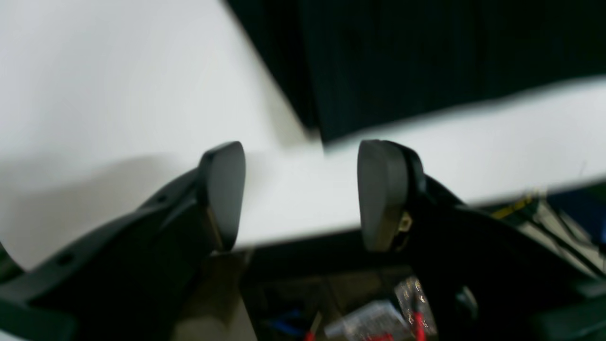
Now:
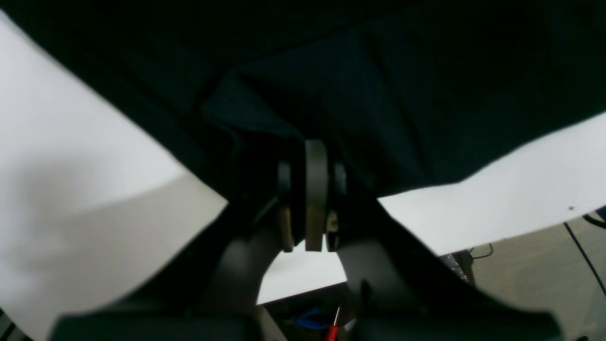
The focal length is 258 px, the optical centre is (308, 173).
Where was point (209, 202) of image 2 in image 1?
[271, 115]
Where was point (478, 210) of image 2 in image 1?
[508, 157]
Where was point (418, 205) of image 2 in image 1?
[458, 145]
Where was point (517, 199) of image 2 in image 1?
[542, 151]
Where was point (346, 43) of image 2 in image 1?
out of view
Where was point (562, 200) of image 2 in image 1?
[578, 158]
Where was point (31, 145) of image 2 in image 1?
[121, 33]
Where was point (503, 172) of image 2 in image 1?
[535, 123]
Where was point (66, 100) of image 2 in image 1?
out of view
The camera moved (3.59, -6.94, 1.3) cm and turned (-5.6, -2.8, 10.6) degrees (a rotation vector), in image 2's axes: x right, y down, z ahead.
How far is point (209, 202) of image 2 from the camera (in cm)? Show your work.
Same point in image 1: (271, 115)
Lens distortion: small
With the camera's turn undone = (271, 115) rotated by (5.6, 2.8, -10.6) degrees = (270, 95)
Parallax in y = 95 - 202 = -107 px
Pixels from centre = 95 - 173 = -78 px
Depth = (focal length * move down - pixels from centre * move ahead) / parallax = (258 * (-6.94) - (-78) * 1.3) / (-107) = (-1790.52 - (-101.4)) / (-107) = -1689.12 / (-107) = 15.8 cm
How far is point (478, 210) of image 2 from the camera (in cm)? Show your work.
Same point in image 1: (508, 157)
Lens distortion: small
With the camera's turn undone = (508, 157) rotated by (5.6, 2.8, -10.6) degrees = (524, 90)
Parallax in y = 90 - 210 = -120 px
Pixels from centre = 90 - 173 = -83 px
Depth = (focal length * move down - pixels from centre * move ahead) / parallax = (258 * (-6.94) - (-83) * 1.3) / (-120) = (-1790.52 - (-107.9)) / (-120) = -1682.62 / (-120) = 14.0 cm
